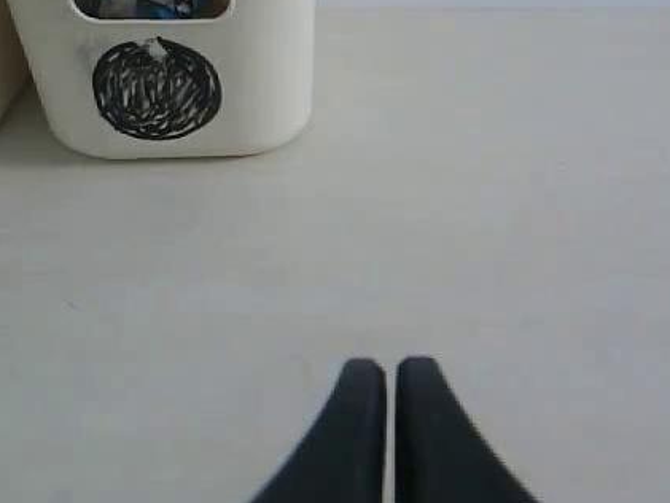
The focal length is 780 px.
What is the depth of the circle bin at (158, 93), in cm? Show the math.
Actual size ≈ 15.6 cm
Opposite edges: (11, 6), (314, 6)
Apparent size = 314 - 11 = 303 px
Distance from the camera = focal length * actual size / apparent size = 780 * 15.6 / 303 = 40.2 cm
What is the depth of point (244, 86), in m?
0.44
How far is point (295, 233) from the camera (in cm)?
41.6
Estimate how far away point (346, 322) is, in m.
0.36
